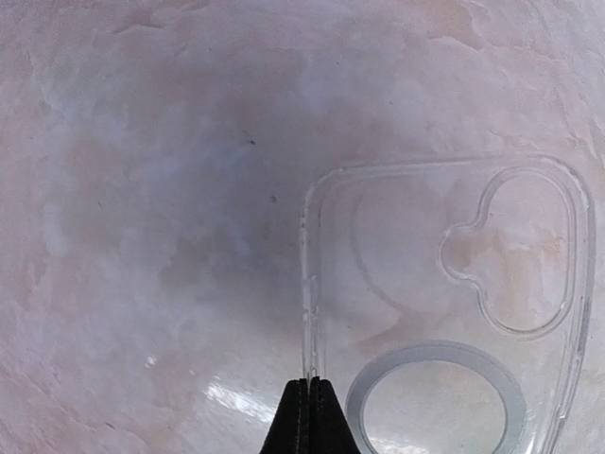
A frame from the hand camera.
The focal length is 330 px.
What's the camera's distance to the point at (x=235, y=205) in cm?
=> 13.1
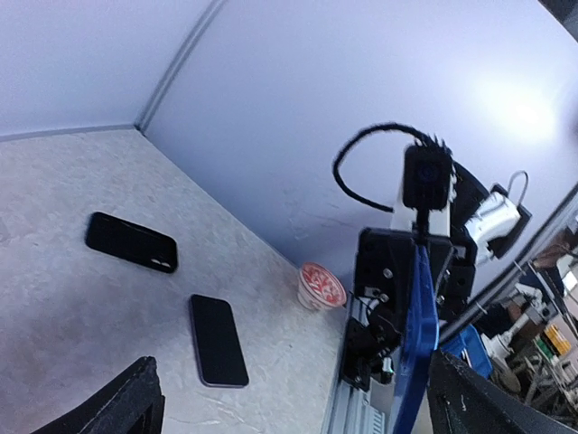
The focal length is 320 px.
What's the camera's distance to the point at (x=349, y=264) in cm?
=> 79.5
